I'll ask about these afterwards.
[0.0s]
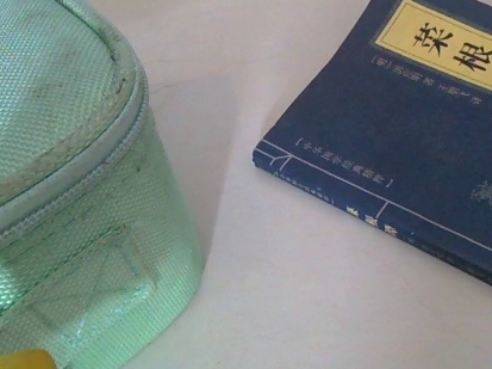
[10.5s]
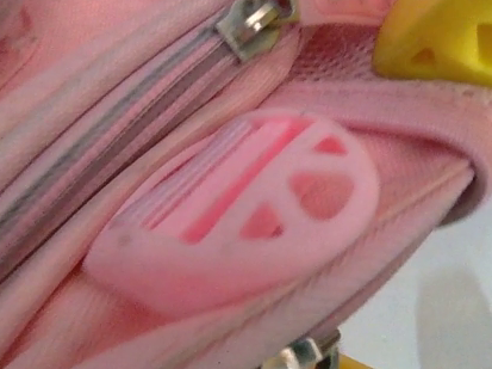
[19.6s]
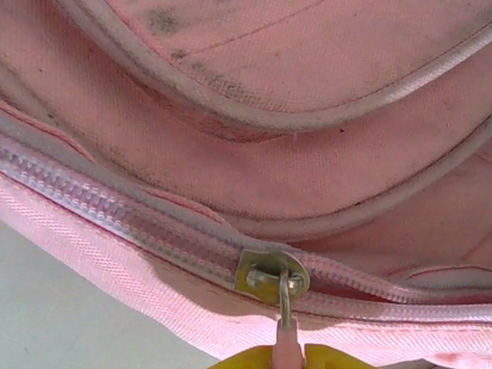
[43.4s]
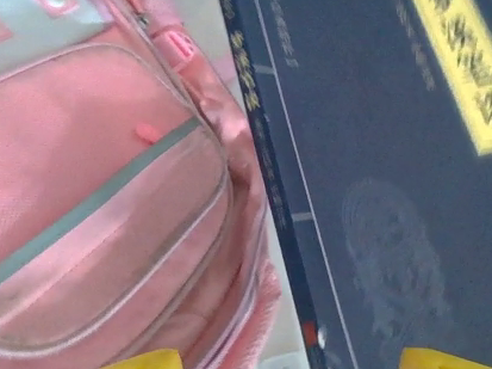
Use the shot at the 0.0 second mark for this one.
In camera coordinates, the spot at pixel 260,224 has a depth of 20.2 cm.
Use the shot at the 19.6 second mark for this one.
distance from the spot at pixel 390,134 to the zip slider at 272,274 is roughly 7.2 cm
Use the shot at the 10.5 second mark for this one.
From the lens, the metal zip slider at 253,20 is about 8.9 cm away.
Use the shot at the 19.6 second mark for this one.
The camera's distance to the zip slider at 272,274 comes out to 8.7 cm.
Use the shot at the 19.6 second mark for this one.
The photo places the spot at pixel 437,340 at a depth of 11.0 cm.
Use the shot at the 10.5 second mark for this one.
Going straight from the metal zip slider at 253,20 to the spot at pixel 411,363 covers 14.5 cm.
